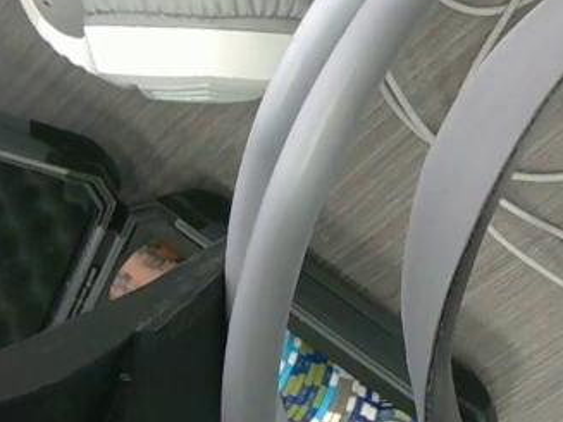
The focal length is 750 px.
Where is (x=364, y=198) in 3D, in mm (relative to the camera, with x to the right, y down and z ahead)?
(44, -6, 388)

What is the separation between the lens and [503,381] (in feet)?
1.23

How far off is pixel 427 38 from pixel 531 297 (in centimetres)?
13.8

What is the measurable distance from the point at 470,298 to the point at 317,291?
0.08 metres

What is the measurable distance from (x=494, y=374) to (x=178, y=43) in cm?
22.2

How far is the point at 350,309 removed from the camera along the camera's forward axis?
379 millimetres

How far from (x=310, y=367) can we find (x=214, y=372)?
244 mm

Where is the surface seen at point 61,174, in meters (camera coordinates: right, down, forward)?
(-0.099, -0.018, 0.378)

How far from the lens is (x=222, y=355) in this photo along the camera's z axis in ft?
0.39

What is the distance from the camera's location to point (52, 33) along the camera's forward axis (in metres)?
0.39

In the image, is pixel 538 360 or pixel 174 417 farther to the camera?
pixel 538 360

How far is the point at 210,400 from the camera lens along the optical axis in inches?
4.58

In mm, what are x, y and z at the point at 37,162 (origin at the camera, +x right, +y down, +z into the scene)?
(-109, -23, 374)

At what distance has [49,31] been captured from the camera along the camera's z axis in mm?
387

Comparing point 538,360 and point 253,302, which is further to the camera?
point 538,360

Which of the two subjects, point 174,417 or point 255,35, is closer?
point 174,417

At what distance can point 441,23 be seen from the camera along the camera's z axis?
0.35 meters

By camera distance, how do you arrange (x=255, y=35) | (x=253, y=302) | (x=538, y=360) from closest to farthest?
(x=253, y=302)
(x=255, y=35)
(x=538, y=360)

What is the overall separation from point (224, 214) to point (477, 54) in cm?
15.5

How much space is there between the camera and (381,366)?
0.35 m

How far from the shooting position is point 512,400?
374mm

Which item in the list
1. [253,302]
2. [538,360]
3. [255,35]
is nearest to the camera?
[253,302]

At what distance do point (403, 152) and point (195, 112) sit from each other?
0.12 m
